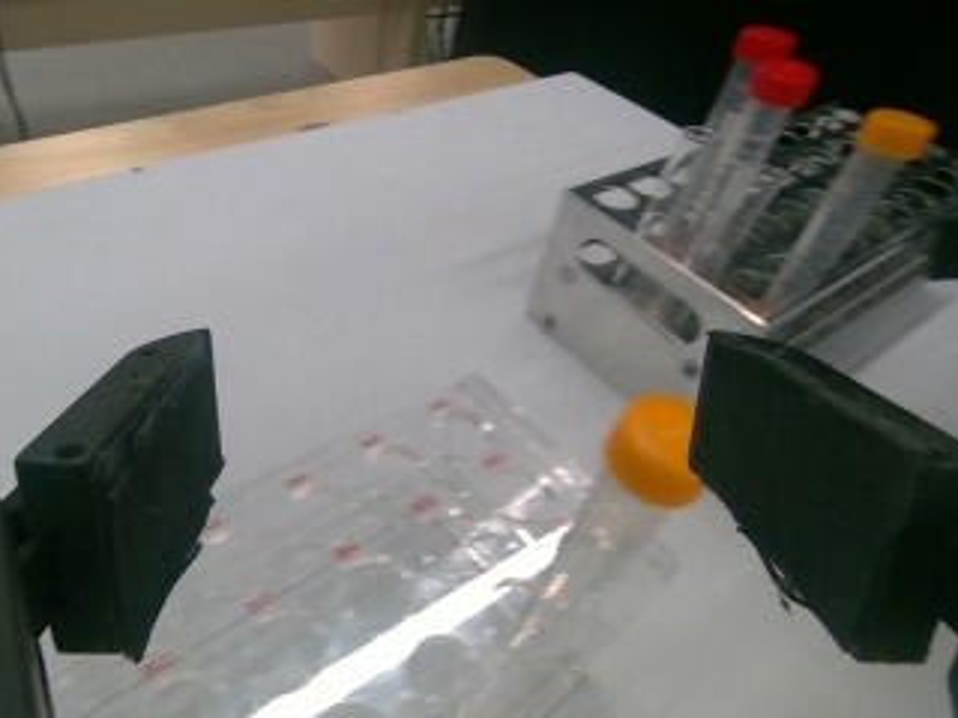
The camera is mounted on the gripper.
### What does the red cap located at (782, 82) measure across in cm?
2.1 centimeters

### Give the depth of the red cap located at (782, 82) relative to the camera. In cm, please.
24.6 centimeters

